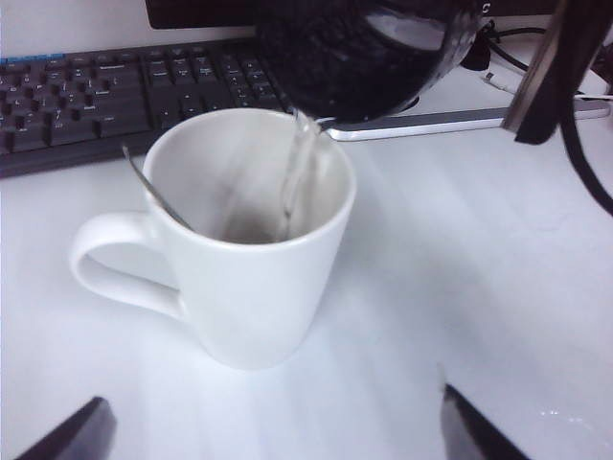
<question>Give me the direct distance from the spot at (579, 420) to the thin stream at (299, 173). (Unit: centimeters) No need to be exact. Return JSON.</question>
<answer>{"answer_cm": 21}</answer>
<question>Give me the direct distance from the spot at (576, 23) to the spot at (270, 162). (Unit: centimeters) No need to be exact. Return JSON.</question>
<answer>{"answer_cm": 14}</answer>
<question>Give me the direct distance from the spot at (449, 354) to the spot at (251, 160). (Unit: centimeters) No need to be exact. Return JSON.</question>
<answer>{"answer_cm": 17}</answer>
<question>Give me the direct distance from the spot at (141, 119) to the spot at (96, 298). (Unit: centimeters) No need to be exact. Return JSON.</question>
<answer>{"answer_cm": 15}</answer>
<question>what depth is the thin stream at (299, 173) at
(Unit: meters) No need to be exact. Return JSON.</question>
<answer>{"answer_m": 0.21}</answer>
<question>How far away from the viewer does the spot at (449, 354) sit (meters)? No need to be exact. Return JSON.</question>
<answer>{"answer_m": 0.27}</answer>
